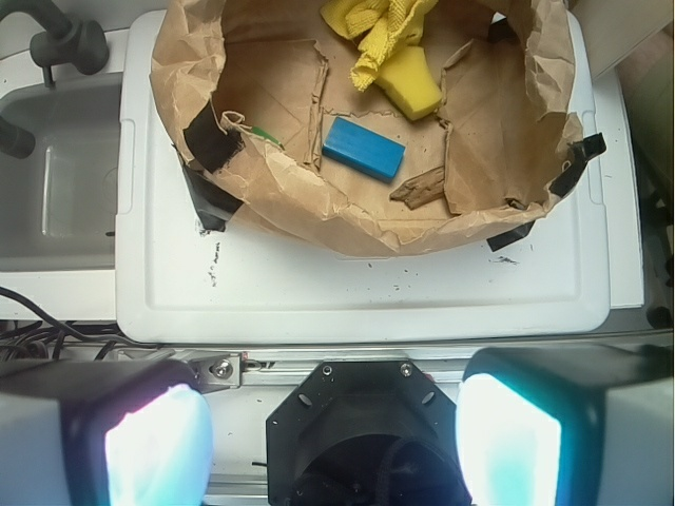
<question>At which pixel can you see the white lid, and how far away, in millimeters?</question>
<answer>column 359, row 290, 280 mm</answer>
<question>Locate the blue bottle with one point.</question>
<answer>Blue bottle not found.</answer>
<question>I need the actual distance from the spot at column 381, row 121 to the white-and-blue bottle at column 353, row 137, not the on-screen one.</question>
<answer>No white-and-blue bottle in this image.</answer>
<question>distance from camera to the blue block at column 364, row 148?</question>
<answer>~270 mm.</answer>
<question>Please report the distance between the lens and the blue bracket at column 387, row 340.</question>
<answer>Can't see any blue bracket.</answer>
